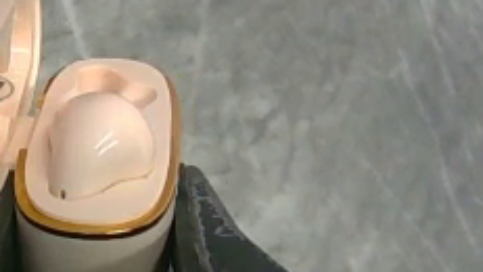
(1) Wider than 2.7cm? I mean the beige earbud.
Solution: no
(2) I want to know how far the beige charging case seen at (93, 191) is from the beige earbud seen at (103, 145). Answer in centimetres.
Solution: The estimated distance from the beige earbud seen at (103, 145) to the beige charging case seen at (93, 191) is 0.6cm.
